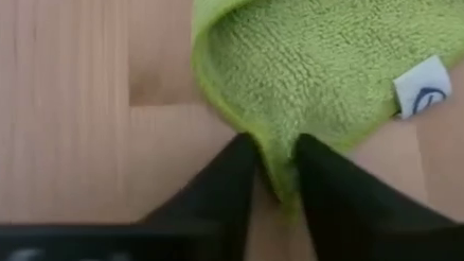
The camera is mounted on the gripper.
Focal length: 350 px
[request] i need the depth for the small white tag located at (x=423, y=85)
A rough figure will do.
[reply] 10 centimeters.
